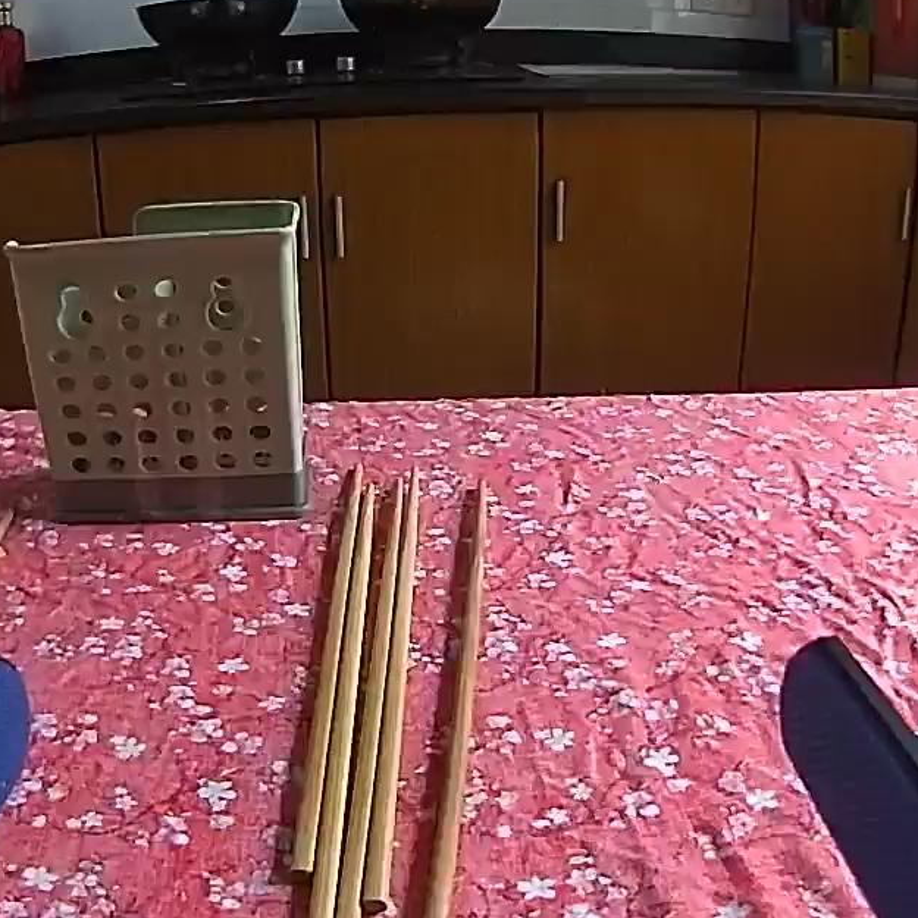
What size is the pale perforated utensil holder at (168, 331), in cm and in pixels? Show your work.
Physical size ≈ 15.7 cm
Edges: (152, 205), (160, 517)
Size in the image = √((160 - 152)² + (517 - 205)²) = 312 px
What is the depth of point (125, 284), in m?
0.391
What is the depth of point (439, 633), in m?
0.356
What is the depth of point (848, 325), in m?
1.706
